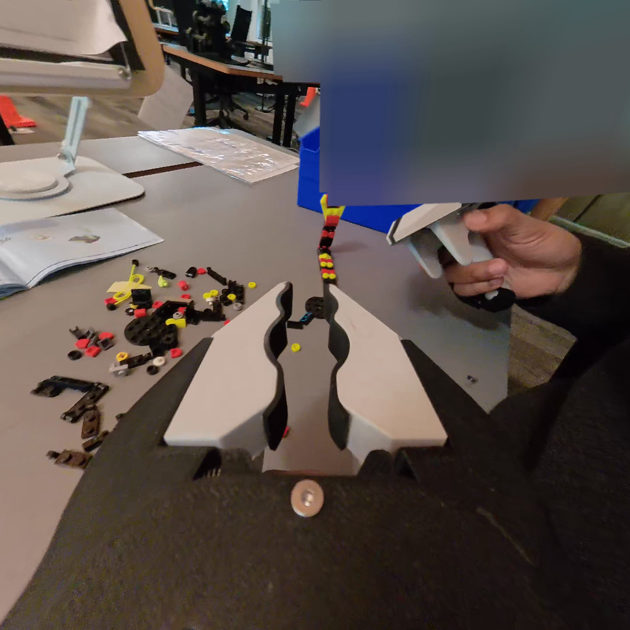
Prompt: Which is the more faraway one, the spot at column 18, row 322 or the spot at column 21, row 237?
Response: the spot at column 21, row 237

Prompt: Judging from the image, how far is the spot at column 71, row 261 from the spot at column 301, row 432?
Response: 10.6 in

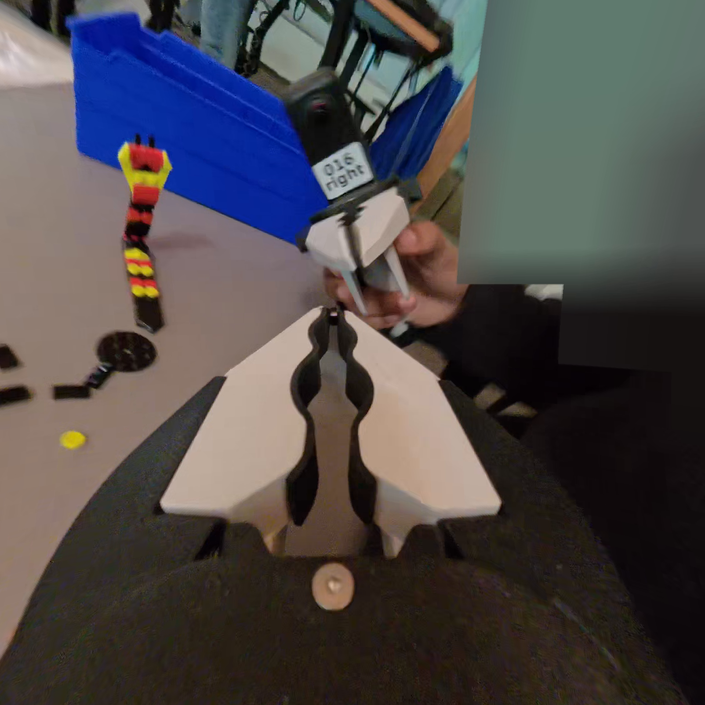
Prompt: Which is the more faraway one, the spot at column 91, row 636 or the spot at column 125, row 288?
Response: the spot at column 125, row 288

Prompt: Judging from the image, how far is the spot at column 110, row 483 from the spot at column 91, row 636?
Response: 1.1 in

